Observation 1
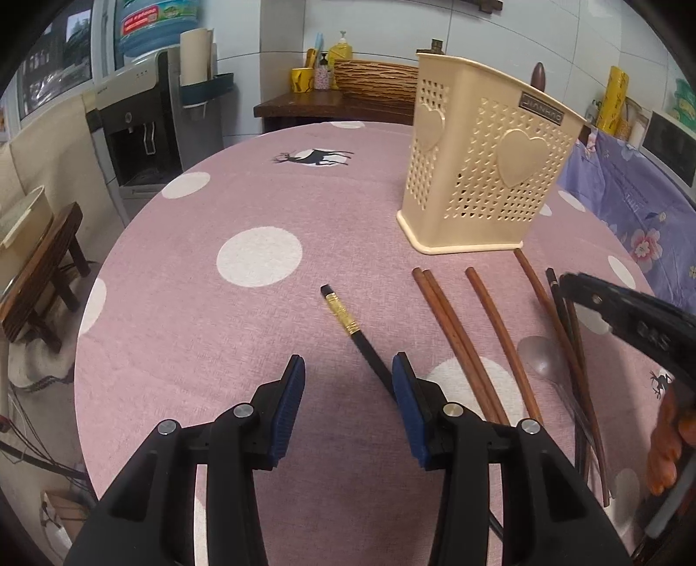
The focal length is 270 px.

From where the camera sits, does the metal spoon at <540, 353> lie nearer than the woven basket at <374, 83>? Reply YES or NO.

YES

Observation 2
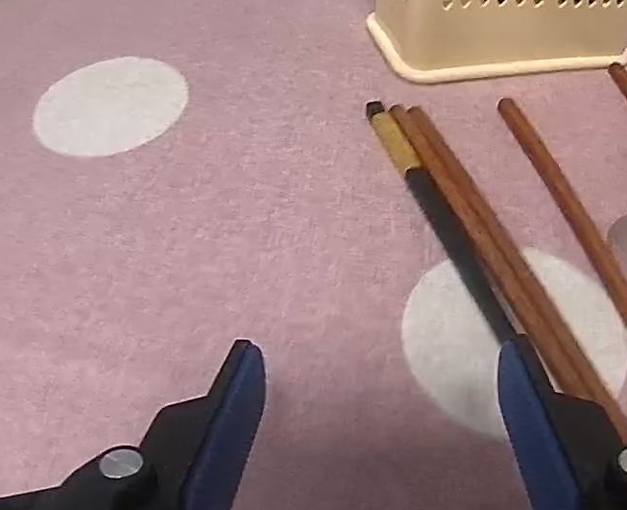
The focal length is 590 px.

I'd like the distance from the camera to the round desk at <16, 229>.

19.6 centimetres

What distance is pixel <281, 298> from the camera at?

17.9 centimetres

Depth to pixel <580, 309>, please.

17.4 centimetres

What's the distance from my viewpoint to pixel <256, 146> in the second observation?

22.2 centimetres

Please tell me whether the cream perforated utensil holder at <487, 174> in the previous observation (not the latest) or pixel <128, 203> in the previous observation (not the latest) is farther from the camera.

pixel <128, 203> in the previous observation (not the latest)

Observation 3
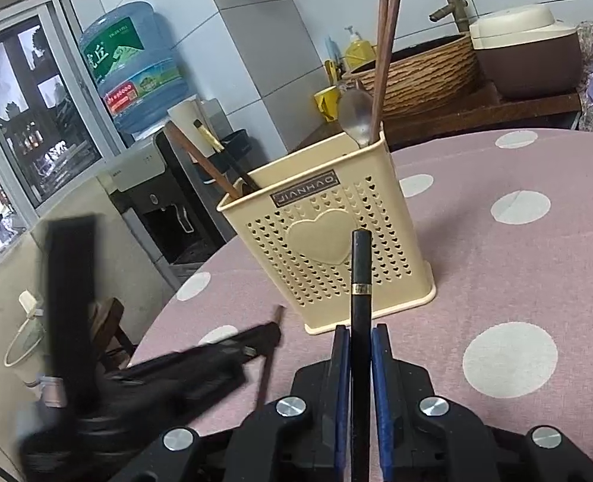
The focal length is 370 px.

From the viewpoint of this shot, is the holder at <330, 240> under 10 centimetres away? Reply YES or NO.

NO

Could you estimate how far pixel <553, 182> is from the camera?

35.3 centimetres

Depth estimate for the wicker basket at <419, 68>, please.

72.2 centimetres

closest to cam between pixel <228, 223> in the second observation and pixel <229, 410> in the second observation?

pixel <229, 410> in the second observation

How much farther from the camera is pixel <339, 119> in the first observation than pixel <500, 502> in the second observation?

51.7 centimetres

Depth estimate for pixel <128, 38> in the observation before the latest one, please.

27.4 centimetres

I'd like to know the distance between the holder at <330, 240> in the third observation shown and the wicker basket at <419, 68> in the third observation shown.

62.8 centimetres

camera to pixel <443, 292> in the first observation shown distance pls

18.4 centimetres

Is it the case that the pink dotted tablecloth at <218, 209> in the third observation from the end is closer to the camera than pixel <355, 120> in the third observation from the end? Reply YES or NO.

YES

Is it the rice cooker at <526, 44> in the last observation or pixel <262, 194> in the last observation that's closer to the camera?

pixel <262, 194> in the last observation

